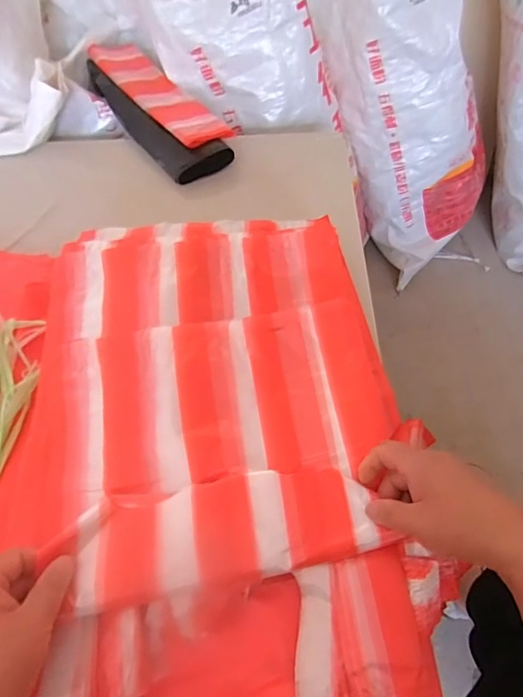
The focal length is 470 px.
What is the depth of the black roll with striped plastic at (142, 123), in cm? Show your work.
Edge pixels: (91, 46), (218, 172)
True size ≈ 28.0 cm
Size in pixels = √((218 - 91)² + (172 - 46)²) = 179 px
Distance from the camera = focal length × true size / size in pixels = 470 × 28.0 / 179 = 73.5 cm
